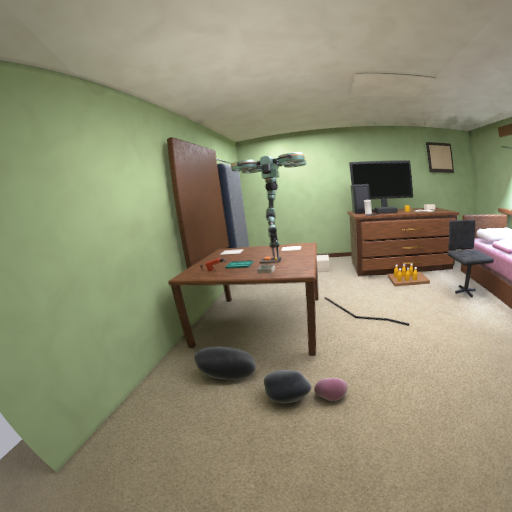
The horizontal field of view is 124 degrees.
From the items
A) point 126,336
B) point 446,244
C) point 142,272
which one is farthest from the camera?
point 446,244

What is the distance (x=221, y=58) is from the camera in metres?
1.50

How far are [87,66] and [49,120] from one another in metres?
0.52

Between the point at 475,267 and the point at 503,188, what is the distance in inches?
76.69

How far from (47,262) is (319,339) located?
2.39m

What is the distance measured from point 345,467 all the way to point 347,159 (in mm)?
4774

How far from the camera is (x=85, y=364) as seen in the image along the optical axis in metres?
1.27

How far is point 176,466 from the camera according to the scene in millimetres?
982

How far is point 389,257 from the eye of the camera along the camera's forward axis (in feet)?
10.80

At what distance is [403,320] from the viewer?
7.128 feet

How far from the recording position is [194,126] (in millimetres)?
3019

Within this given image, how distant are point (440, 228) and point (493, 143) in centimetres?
242.5

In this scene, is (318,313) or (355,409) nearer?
(355,409)

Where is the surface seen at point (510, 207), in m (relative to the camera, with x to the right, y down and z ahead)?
(4.621, -0.881, 2.420)

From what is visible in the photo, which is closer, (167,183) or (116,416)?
(116,416)

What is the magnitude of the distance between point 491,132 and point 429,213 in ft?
8.38

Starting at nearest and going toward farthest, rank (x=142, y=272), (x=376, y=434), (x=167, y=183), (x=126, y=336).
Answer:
(x=376, y=434) < (x=126, y=336) < (x=142, y=272) < (x=167, y=183)

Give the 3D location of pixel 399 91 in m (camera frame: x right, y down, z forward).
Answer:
(1.826, -2.093, 2.101)

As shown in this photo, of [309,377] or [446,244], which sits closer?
[309,377]

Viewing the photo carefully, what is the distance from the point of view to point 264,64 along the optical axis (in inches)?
66.47

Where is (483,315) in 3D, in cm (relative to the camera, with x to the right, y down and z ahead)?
(260.0, 68.0, 174.6)

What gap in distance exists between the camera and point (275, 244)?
78.23 inches

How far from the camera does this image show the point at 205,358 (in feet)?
5.93
